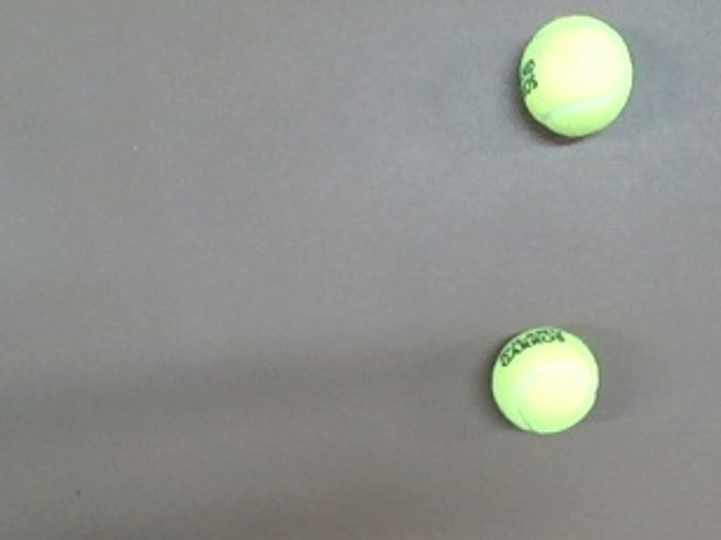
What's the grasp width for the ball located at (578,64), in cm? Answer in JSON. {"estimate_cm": 6.5}
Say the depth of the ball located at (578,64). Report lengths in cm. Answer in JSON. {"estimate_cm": 52.5}
